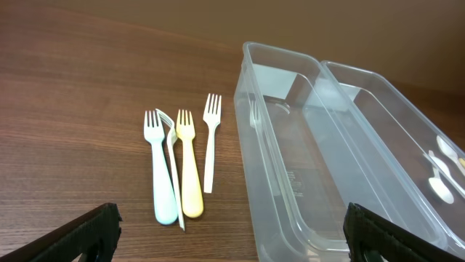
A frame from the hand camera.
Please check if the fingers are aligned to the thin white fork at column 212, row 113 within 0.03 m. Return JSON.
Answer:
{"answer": false}
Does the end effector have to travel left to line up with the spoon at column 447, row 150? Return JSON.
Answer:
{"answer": false}
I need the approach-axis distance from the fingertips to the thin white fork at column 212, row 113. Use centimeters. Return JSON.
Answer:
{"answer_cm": 27.3}
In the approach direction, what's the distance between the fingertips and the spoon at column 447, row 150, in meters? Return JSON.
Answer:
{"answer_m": 0.198}
